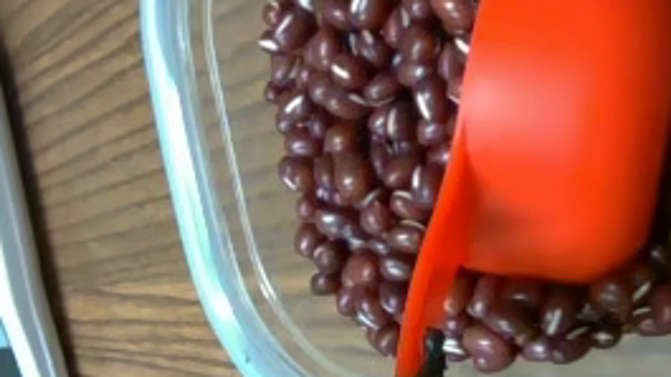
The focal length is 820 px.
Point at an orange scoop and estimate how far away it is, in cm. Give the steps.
Location: (548, 196)
Endpoints: (453, 142), (657, 192)
Apparent size = sqrt((657 - 453)^2 + (192 - 142)^2) = 210 px
Real size ≈ 3.3 cm
Distance from the camera = focal length * real size / apparent size = 820 * 3.3 / 210 = 12.9 cm
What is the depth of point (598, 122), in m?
0.120
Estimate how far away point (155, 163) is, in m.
0.279
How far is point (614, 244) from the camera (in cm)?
12.8
